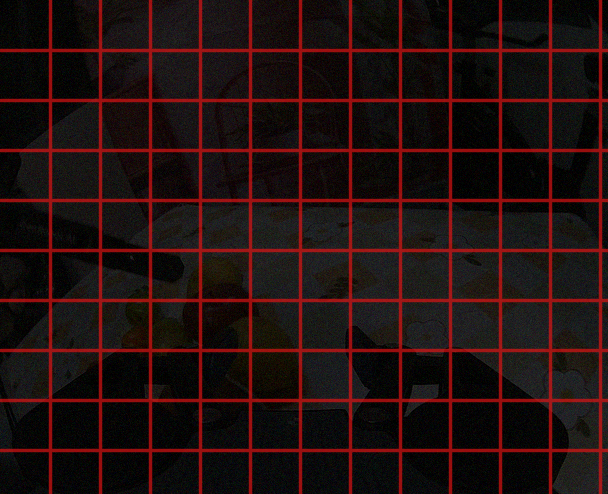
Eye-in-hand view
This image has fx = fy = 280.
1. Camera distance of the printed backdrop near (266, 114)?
around 80.8 centimetres
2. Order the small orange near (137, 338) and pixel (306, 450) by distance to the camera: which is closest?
pixel (306, 450)
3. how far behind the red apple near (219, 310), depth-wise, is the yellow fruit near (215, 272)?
around 5.7 centimetres
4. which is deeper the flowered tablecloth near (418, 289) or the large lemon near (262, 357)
the flowered tablecloth
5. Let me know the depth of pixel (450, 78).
around 88.0 centimetres
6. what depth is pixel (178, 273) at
around 18.2 centimetres
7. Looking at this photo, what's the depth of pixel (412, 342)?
around 21.3 centimetres
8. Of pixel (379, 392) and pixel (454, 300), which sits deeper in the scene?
pixel (454, 300)
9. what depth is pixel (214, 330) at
around 22.6 centimetres
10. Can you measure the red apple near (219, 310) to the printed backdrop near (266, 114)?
around 77.5 centimetres
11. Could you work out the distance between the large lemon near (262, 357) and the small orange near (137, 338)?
around 15.1 centimetres
